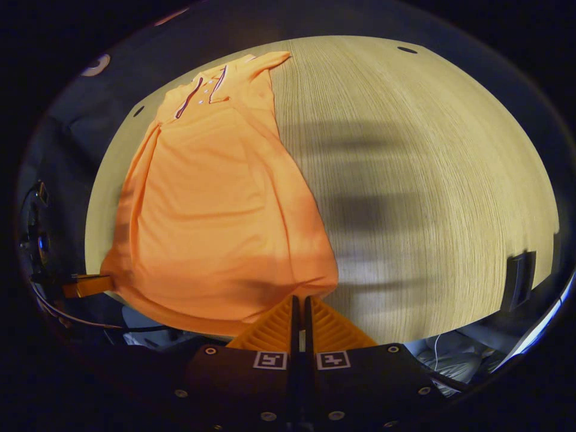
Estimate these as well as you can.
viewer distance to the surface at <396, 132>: 16.4cm
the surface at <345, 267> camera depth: 14.4cm
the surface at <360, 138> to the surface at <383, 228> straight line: 10.5cm
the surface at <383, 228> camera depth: 14.5cm
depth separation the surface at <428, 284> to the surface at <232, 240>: 5.3cm
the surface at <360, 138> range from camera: 17.1cm
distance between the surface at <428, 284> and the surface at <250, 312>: 16.1cm
